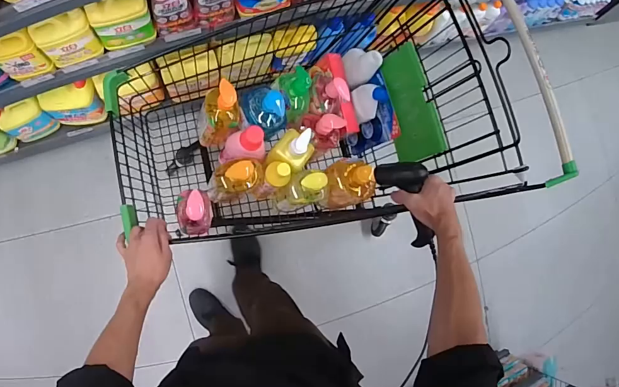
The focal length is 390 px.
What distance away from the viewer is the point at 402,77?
0.877 m

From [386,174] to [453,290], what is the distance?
0.859 ft

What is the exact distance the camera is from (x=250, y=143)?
0.774 metres

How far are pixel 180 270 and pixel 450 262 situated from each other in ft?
3.872

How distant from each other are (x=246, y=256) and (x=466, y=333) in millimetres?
1090

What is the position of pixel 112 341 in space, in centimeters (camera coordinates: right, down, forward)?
(-25.2, 20.9, 44.9)

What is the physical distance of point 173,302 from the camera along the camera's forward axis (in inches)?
53.63

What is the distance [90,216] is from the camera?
1369mm

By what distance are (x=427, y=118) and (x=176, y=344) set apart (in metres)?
1.145

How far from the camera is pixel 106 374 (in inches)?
15.89

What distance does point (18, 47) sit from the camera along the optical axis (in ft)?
2.275

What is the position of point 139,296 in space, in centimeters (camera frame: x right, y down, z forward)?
(-24.5, 16.0, 52.9)

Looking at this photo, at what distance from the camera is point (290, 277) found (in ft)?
5.139

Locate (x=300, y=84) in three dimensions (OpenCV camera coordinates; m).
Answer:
(-0.016, -0.238, 0.830)

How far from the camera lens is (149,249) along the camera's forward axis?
23.11 inches

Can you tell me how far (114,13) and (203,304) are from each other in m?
1.027

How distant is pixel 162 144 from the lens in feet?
3.109
